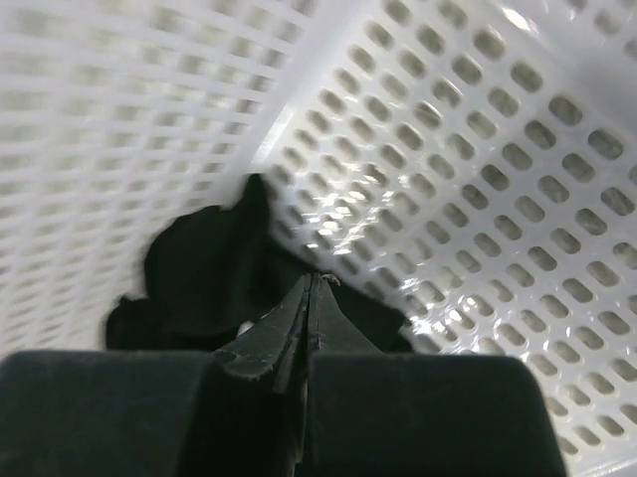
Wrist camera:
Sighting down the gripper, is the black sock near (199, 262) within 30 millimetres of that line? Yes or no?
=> No.
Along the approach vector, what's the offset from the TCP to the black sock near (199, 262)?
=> About 20 millimetres.
